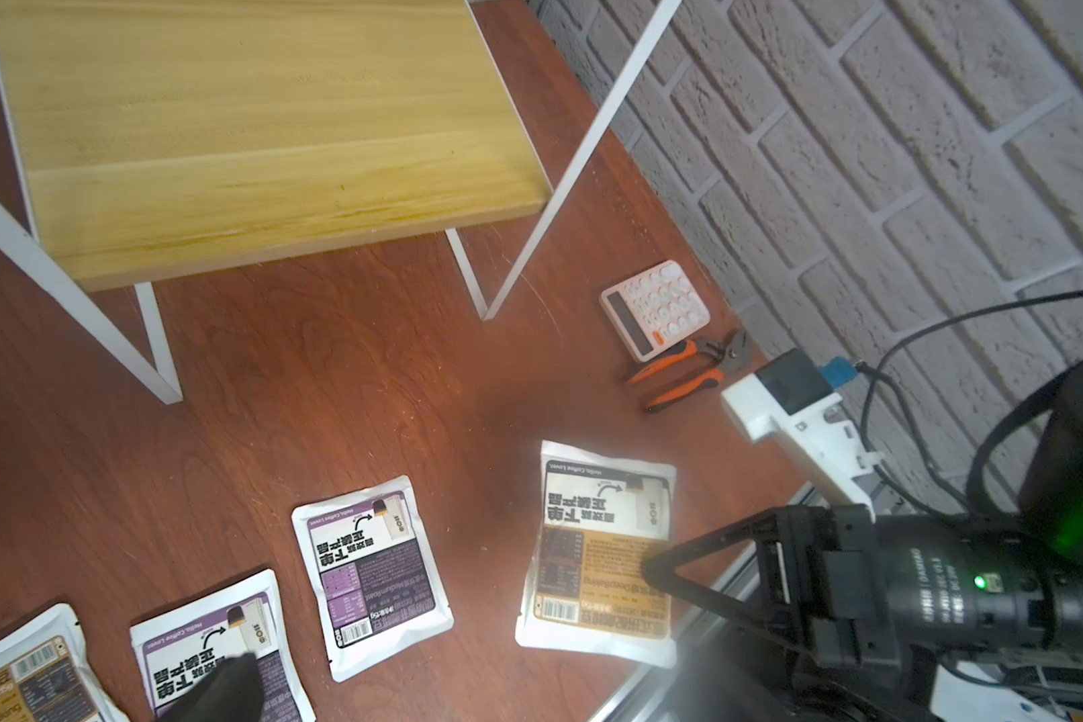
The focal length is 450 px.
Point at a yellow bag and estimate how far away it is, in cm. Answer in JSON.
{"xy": [6, 708], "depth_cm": 27.4}
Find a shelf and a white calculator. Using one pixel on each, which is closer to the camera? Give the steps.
Shelf: pixel (259, 136), depth: about 25.9 cm
White calculator: pixel (655, 311), depth: about 51.3 cm
Comparison: 25.9 < 51.3
Answer: shelf
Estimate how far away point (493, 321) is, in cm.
46.4
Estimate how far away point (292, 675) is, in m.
0.323
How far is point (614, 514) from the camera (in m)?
0.280
